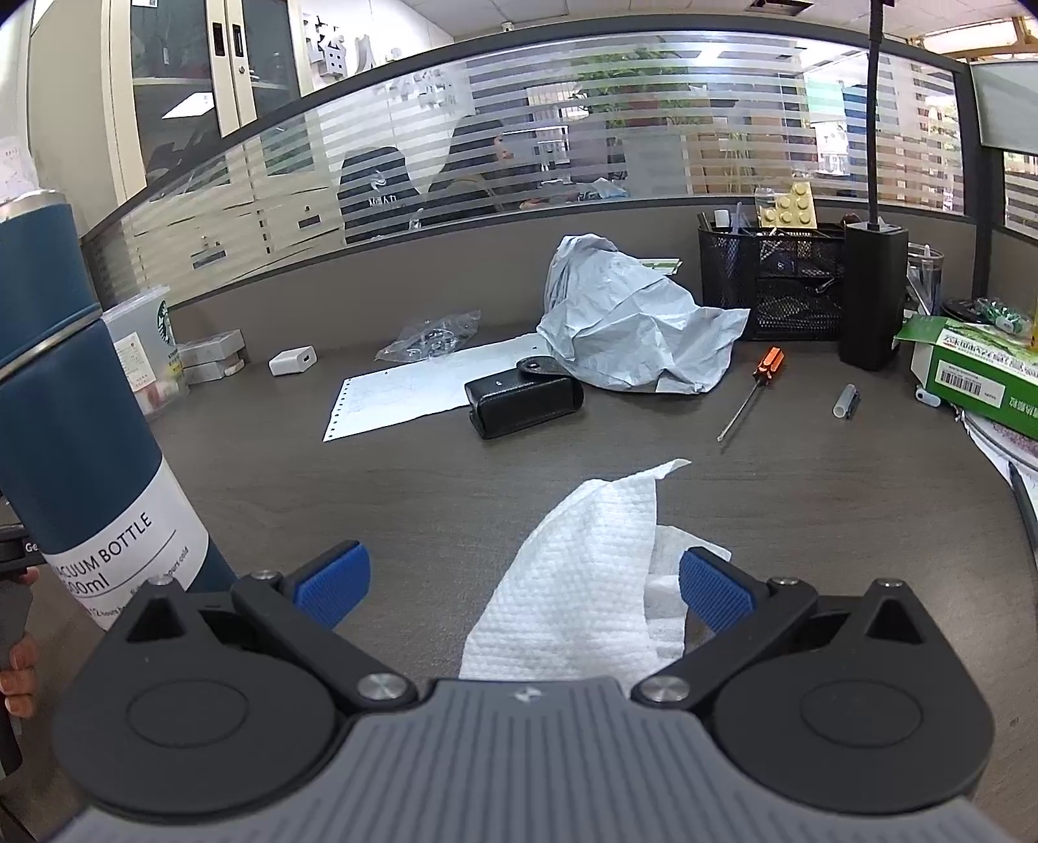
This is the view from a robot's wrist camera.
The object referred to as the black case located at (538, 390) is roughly 7.7 cm long.
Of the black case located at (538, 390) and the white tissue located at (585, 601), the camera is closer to the white tissue.
